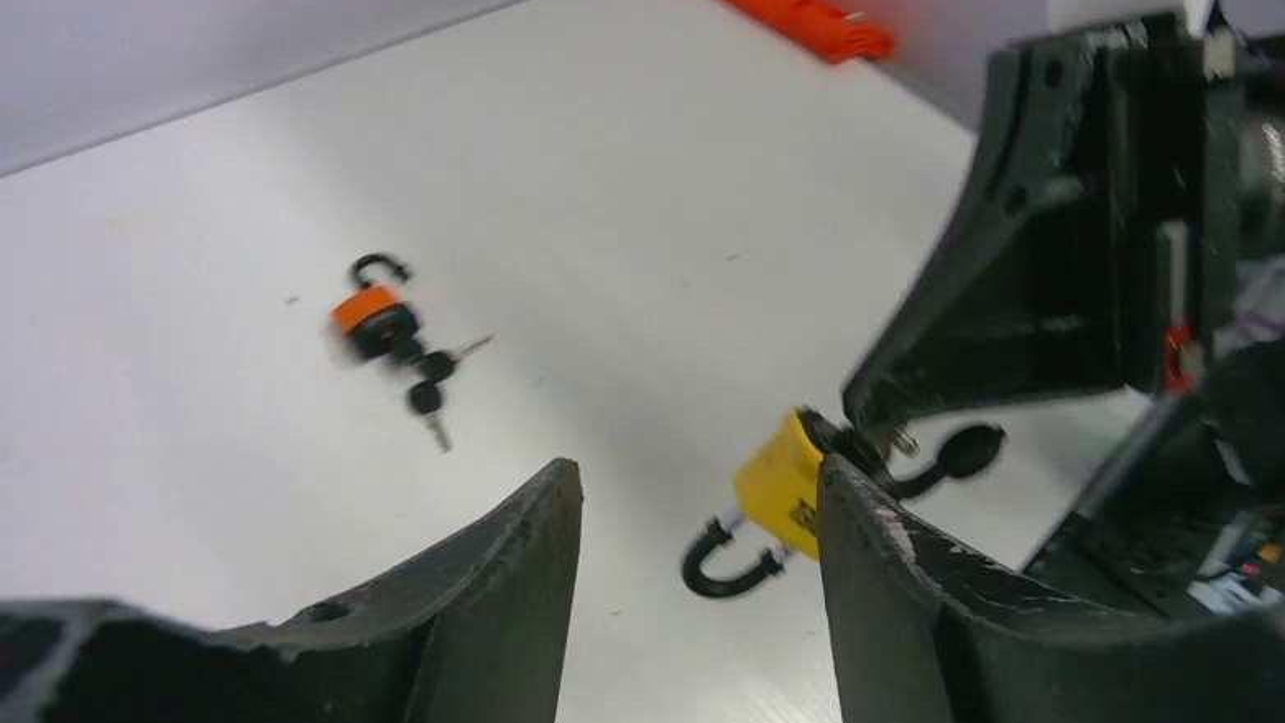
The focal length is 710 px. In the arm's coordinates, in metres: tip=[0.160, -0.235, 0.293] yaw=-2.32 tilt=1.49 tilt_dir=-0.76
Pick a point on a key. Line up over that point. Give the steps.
Key: pixel (423, 396)
Spot straight below the gripper: (638, 712)
Error right in the image ≈ -0.150 m
Error up in the image ≈ 0.187 m
Image right, in the arm's axes = (cos(yaw), sin(yaw)) = (cos(-2.32), sin(-2.32)) = (-0.681, -0.732)
Image up, in the arm's axes = (-sin(yaw), cos(yaw)) = (0.732, -0.681)
Move = error right × image right + error up × image up = -0.150 × (-0.681, -0.732) + 0.187 × (0.732, -0.681) = (0.239, -0.018) m
Target = tip + move = (0.160, -0.235) + (0.239, -0.018) = (0.399, -0.253) m
Distance to move = √(0.239² + (-0.018)²) = 0.240 m
Lined up already (within 0.02 m)? 0.240 ≥ 0.02, so no
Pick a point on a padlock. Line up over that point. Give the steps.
Padlock: pixel (375, 321)
Spot straight below the gripper: (638, 712)
Error right in the image ≈ -0.186 m
Error up in the image ≈ 0.231 m
Image right, in the arm's axes = (cos(yaw), sin(yaw)) = (cos(-2.32), sin(-2.32)) = (-0.681, -0.732)
Image up, in the arm's axes = (-sin(yaw), cos(yaw)) = (0.732, -0.681)
Move = error right × image right + error up × image up = -0.186 × (-0.681, -0.732) + 0.231 × (0.732, -0.681) = (0.296, -0.021) m
Target = tip + move = (0.160, -0.235) + (0.296, -0.021) = (0.456, -0.256) m
Distance to move = √(0.296² + (-0.021)²) = 0.297 m
Lined up already (within 0.02 m)? 0.297 ≥ 0.02, so no
